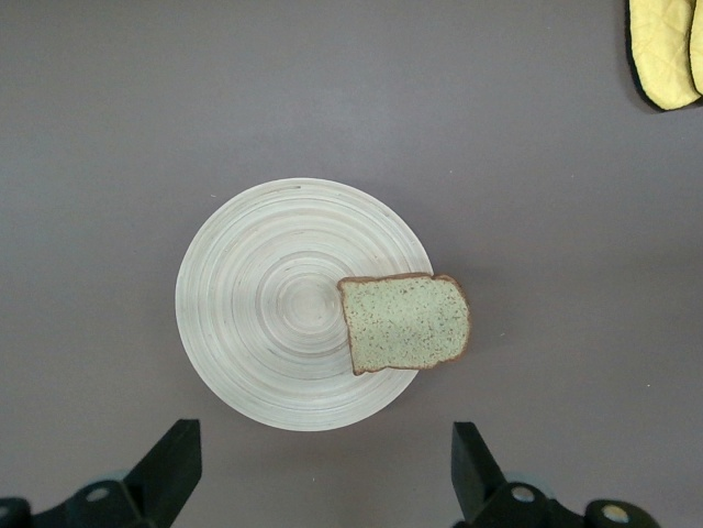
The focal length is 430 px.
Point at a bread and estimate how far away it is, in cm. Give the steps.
Position in the image: (409, 321)
Opposite edges: (347, 326), (469, 316)
Apparent size = √((469 − 347)² + (326 − 316)²) = 122 px
Actual size ≈ 13.8 cm
Distance = focal length × actual size / apparent size = 430 × 13.8 / 122 = 48.6 cm
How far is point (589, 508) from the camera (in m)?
0.099
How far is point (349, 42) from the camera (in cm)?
47.2
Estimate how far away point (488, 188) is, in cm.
50.3
